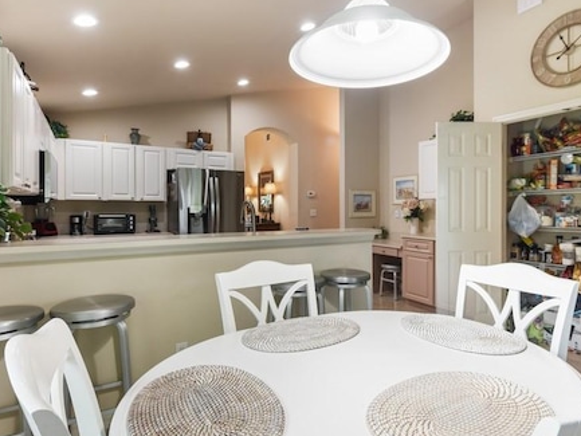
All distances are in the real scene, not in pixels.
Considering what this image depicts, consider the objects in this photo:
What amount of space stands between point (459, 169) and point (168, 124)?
14.7 ft

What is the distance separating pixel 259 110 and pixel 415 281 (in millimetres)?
3665

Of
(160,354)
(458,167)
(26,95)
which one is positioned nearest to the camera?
(160,354)

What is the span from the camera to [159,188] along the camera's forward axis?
5.67m

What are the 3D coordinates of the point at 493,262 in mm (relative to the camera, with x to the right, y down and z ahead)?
(1992, 431, 3640)

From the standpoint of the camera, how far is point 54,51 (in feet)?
12.1

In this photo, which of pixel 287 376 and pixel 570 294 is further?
pixel 570 294

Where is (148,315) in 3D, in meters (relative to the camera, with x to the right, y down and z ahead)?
(-0.86, 0.59, 2.39)

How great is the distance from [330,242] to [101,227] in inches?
148

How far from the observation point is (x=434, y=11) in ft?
12.9

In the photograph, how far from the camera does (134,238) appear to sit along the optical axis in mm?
2621

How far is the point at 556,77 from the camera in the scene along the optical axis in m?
3.03

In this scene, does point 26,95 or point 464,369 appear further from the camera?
point 26,95

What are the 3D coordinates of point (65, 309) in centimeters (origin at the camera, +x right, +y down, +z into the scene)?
(-109, 44, 192)

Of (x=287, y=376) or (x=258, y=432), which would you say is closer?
(x=258, y=432)

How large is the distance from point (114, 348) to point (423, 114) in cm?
465

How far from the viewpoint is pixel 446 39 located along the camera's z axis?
1237mm

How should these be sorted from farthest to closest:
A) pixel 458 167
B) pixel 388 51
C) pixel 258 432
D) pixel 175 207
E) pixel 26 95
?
pixel 175 207 > pixel 458 167 > pixel 26 95 > pixel 388 51 > pixel 258 432

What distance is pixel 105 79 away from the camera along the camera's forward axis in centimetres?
464

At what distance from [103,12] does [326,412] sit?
340cm

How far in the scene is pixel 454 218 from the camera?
3618mm

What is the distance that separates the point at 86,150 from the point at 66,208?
0.92 metres

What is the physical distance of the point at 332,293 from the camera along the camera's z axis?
9.88ft
